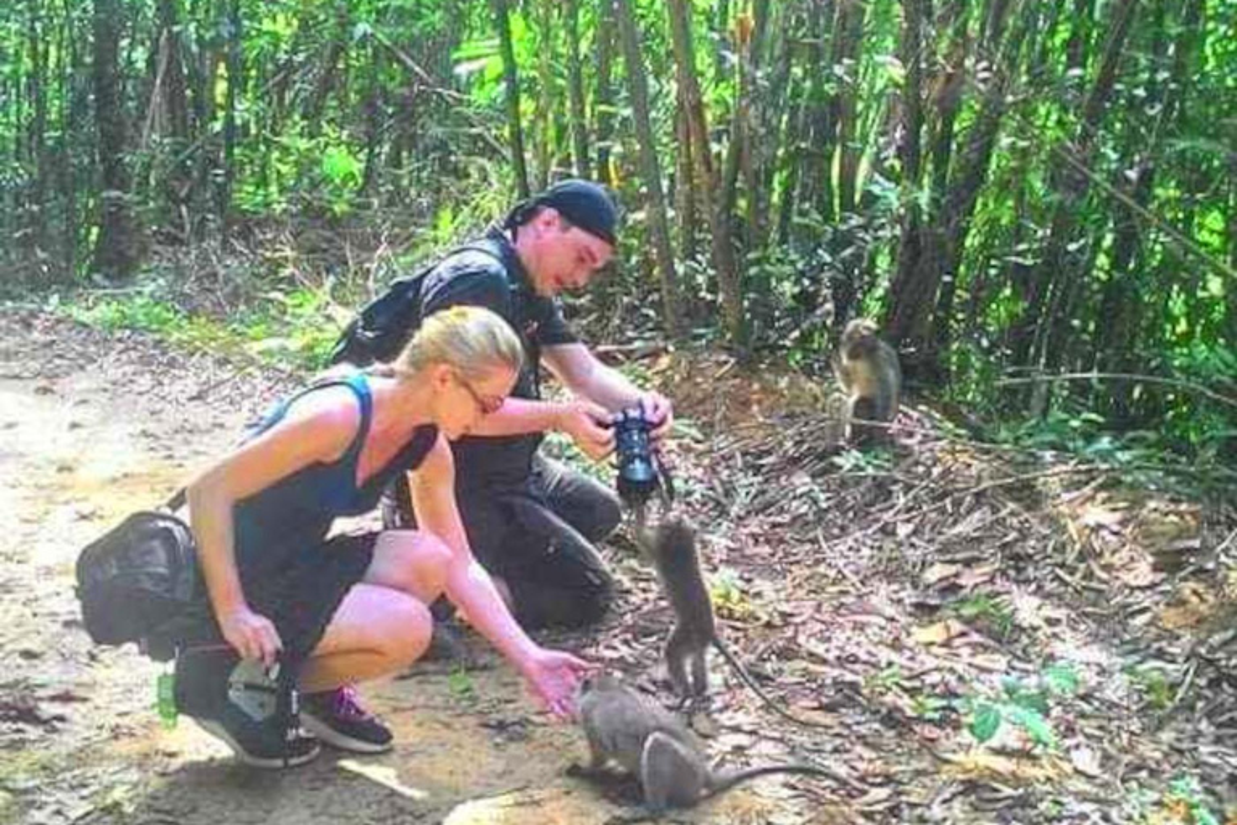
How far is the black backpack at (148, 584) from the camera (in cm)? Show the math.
Edges: (159, 508), (159, 660)
Physical span ≈ 34.9 cm
Apparent span = 660 - 508 = 152 px
Focal length ≈ 1560 px
Distance from the camera = focal length * physical span / apparent span = 1560 * 34.9 / 152 = 358.2 cm
